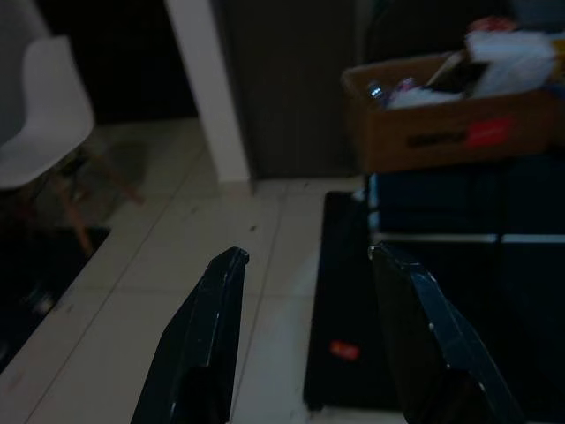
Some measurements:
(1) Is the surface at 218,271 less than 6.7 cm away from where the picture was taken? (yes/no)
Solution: No.
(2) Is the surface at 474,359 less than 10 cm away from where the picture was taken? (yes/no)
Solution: Yes.
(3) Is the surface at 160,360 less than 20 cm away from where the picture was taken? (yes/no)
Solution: Yes.
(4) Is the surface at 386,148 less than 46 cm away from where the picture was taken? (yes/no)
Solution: No.
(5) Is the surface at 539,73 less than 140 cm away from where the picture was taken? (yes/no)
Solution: Yes.
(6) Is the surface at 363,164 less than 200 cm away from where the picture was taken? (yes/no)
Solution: Yes.
